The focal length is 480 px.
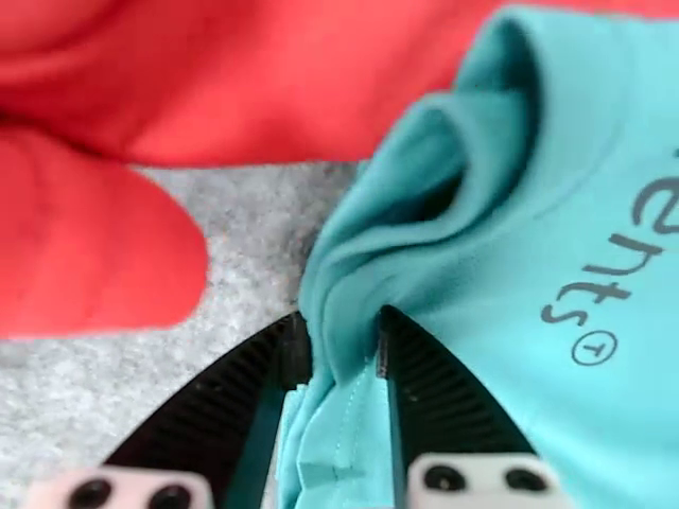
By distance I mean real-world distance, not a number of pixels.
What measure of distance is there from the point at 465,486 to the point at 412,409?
0.063 feet

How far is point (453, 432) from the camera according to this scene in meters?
0.087

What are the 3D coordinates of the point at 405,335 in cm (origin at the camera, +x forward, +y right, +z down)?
(11.4, 1.8, 2.0)

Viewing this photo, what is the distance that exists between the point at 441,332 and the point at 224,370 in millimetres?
60

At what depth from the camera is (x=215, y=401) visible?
0.312ft

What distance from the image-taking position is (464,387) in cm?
9.8

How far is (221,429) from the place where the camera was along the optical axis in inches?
3.49

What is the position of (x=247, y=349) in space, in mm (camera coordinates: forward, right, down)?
(110, -18, 23)

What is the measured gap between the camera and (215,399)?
0.096 m

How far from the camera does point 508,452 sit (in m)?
0.083

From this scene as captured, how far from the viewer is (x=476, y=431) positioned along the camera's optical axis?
3.44 inches

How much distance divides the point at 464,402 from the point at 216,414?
0.157ft

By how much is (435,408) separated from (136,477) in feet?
0.176

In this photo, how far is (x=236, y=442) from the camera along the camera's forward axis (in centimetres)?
8.6
